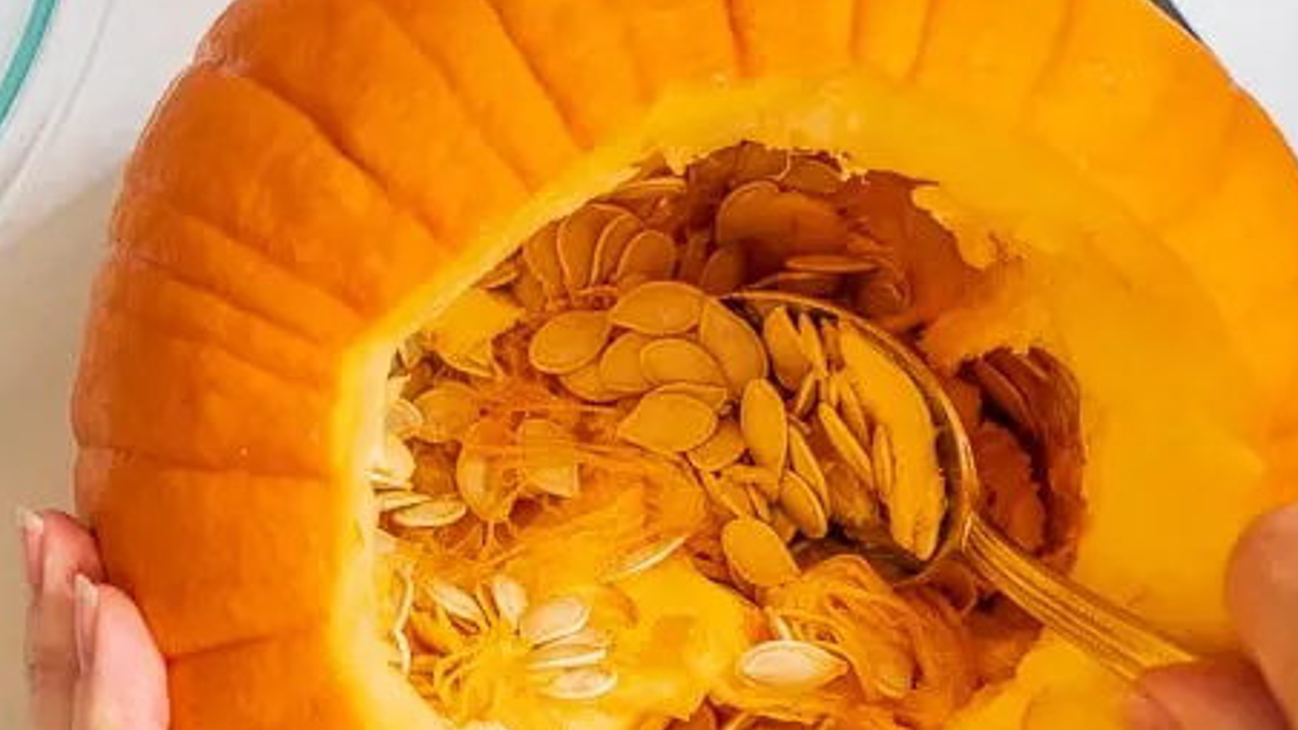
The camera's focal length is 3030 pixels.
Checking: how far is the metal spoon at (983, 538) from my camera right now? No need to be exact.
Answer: 0.56m
